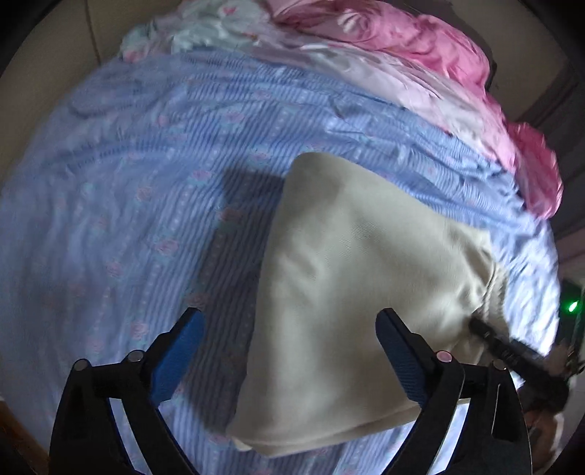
Q: Relative to the camera, is the blue striped bedsheet seen at column 146, row 175 nearer than the cream pants seen at column 350, row 285? Write 1 for yes and 0 for no.
A: 0
Q: Of pixel column 454, row 319 and pixel column 298, row 344, which is a longer way from the camera?
A: Comparing pixel column 454, row 319 with pixel column 298, row 344, the object at greater depth is pixel column 454, row 319.
Q: Work out which of pixel column 120, row 119 and pixel column 373, row 84 is closer to the camera.
A: Of pixel column 120, row 119 and pixel column 373, row 84, the lower depth value goes to pixel column 120, row 119.
Q: Give the depth of pixel column 318, row 148 relative to the camera. (in millimeters)
A: The depth of pixel column 318, row 148 is 243 millimetres.
Q: what is distance of pixel column 328, row 219 to the camera
(in millimeters)
A: Measured from the camera, pixel column 328, row 219 is 170 millimetres away.
Q: Guess how far pixel column 290, row 292 is from the lens. (in millimeters)
A: From the viewpoint of this photo, pixel column 290, row 292 is 160 millimetres away.
Q: How far apart are pixel column 373, row 84 and the blue striped bedsheet seen at column 146, row 175 in real space, point to point? (in millimeters)
A: Straight-line distance, pixel column 373, row 84 to the blue striped bedsheet seen at column 146, row 175: 361 millimetres.
